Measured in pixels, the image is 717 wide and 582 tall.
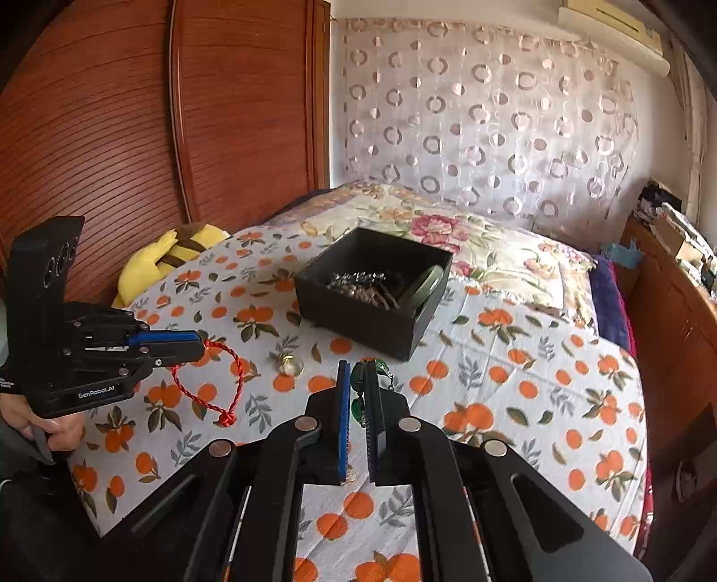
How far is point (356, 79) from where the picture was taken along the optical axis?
1.66 meters

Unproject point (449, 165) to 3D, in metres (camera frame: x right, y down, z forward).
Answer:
(0.683, -1.010, 1.791)

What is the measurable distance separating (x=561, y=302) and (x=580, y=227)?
1.30 m

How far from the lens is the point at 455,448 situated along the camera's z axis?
70 millimetres

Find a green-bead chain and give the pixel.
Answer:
(359,405)

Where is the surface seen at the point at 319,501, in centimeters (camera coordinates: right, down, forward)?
(-2.6, 13.9, 15.5)

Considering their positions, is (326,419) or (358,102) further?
(358,102)

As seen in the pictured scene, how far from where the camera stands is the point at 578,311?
70.9 centimetres

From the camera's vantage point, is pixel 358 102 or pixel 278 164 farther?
pixel 358 102

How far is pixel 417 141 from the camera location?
70.54 inches

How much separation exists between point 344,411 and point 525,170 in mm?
2089

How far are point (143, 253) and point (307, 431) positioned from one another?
62.7 cm

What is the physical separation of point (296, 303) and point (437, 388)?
0.18 meters

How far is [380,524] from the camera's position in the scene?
0.14 m

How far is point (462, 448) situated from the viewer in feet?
0.23

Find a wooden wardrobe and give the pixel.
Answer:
(135,112)

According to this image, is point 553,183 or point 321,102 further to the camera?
point 321,102

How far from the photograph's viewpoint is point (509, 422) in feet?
0.64

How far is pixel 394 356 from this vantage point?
9.95 inches
